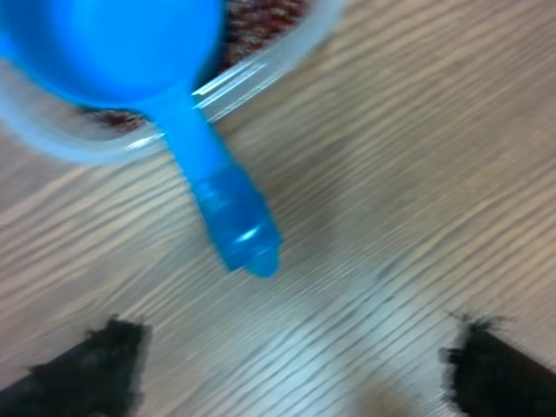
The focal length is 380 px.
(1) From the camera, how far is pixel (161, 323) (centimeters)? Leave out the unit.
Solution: 25.6
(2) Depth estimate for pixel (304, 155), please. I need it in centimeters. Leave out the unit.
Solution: 24.1
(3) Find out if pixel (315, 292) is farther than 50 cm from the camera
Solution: No
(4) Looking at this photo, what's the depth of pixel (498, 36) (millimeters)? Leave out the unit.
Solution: 235
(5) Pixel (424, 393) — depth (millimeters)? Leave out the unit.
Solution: 287
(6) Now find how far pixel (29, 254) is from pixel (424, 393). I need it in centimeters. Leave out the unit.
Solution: 29.5
